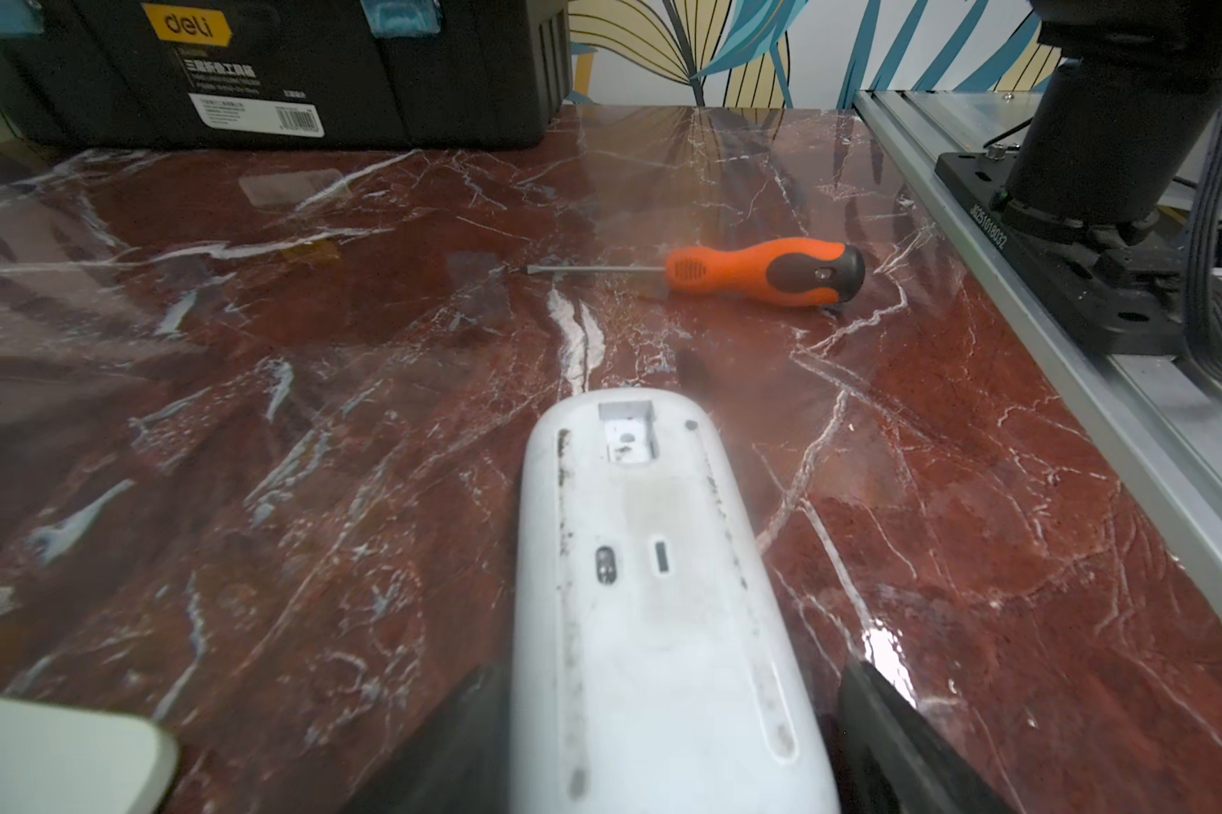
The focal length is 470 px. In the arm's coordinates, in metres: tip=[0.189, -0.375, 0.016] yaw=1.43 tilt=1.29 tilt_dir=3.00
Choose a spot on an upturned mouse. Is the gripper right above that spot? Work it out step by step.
Upturned mouse: at (647, 552)
Where the gripper would land: (670, 679)
Error right in the picture ≈ -0.005 m
Error up in the picture ≈ 0.019 m
Picture right, in the arm's axes = (cos(yaw), sin(yaw)) = (cos(1.43), sin(1.43)) = (0.140, 0.990)
Picture up, in the arm's axes = (-sin(yaw), cos(yaw)) = (-0.990, 0.140)
Move = error right × picture right + error up × picture up = -0.005 × (0.140, 0.990) + 0.019 × (-0.990, 0.140) = (-0.020, -0.002) m
New position = tip + move = (0.189, -0.375) + (-0.020, -0.002) = (0.169, -0.377) m
Length of the move = √((-0.020)² + (-0.002)²) = 0.02010 m
Lined up (within 0.02 m)? 0.02010 ≥ 0.02, so no
